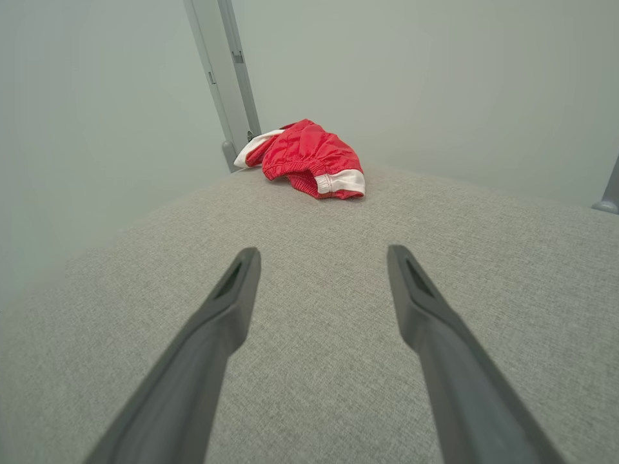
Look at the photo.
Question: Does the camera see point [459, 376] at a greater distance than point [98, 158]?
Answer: no

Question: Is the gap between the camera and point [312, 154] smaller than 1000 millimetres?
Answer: yes

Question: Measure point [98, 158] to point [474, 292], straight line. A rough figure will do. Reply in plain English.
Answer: It comes to 950 millimetres.

